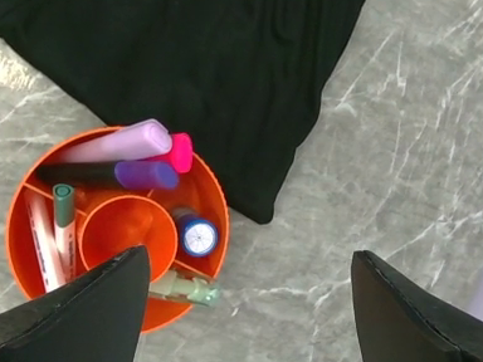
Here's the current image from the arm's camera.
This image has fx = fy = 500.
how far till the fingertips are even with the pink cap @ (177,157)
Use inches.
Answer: ~5.7 in
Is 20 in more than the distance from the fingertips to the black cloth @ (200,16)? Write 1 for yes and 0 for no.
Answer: 1
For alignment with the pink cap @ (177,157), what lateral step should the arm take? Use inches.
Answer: 2.0 in to the left
